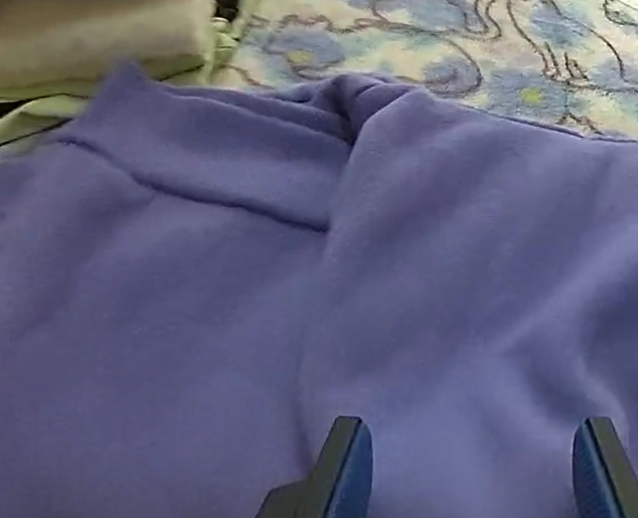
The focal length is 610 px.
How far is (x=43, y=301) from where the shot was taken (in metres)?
0.171

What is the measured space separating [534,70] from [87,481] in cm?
29.8

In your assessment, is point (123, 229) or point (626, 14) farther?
point (626, 14)

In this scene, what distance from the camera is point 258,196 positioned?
212 mm

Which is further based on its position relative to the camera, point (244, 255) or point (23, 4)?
point (23, 4)

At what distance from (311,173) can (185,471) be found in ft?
0.387

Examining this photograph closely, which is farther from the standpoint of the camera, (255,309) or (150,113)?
(150,113)

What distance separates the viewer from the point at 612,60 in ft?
1.092

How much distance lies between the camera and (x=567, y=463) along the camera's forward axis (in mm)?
128

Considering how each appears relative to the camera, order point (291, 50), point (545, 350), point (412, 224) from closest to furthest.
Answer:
point (545, 350) → point (412, 224) → point (291, 50)

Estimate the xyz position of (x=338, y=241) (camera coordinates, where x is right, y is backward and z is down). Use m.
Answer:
(0.006, -0.181, -0.005)

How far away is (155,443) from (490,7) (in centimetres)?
31.7

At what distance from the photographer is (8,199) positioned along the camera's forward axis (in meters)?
0.201

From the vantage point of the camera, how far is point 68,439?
0.156m

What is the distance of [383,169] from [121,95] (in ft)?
0.357

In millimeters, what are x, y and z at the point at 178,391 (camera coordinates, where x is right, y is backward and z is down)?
(-43, -175, 38)

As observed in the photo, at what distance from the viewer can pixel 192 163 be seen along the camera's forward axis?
0.217 m

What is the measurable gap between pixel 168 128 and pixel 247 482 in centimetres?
13.4

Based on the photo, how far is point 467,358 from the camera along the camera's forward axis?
0.157m

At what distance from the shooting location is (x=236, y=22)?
0.328 metres

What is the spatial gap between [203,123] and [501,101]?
0.157 meters

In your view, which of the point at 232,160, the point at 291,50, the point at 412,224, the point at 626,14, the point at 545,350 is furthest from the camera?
the point at 626,14

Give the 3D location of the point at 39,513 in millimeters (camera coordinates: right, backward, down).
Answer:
(-81, -147, 67)
